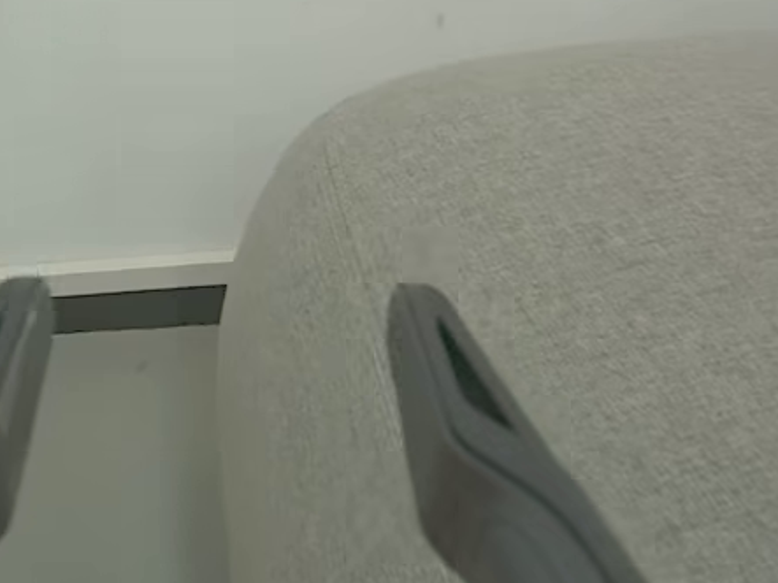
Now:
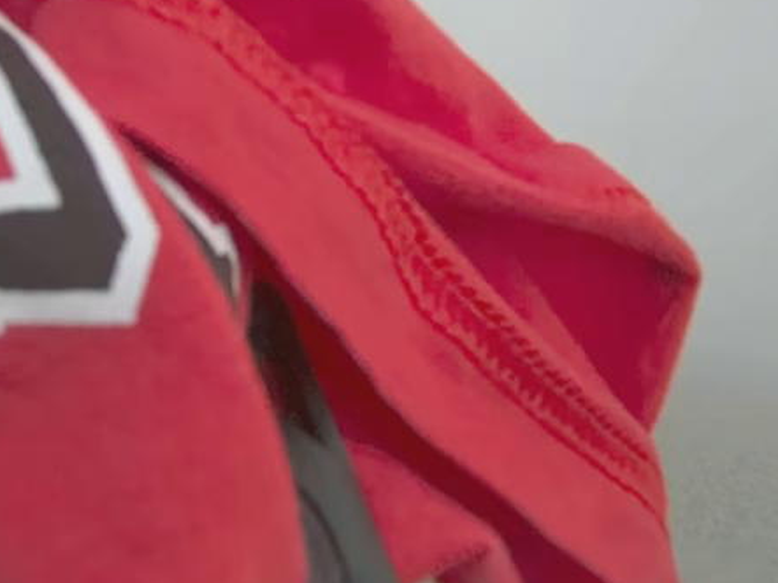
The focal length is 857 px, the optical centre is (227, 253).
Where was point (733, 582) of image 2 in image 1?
out of view
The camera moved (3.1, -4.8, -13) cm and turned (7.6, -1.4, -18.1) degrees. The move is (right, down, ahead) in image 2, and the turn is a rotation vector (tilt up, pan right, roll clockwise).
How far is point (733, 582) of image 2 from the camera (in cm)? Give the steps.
Match in image 1: out of view, so can't triangulate
Depth by eye ≈ 33.1 cm
